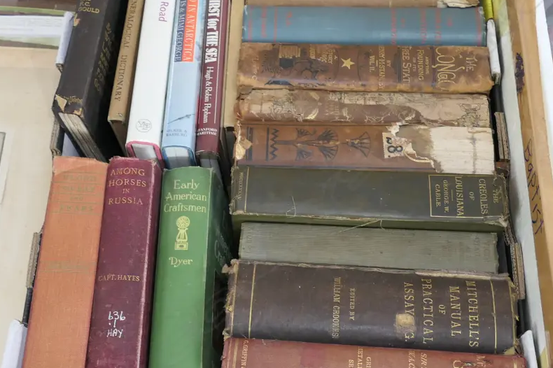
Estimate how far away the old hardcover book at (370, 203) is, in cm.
80.4
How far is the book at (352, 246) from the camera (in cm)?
79.9
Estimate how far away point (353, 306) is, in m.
0.729
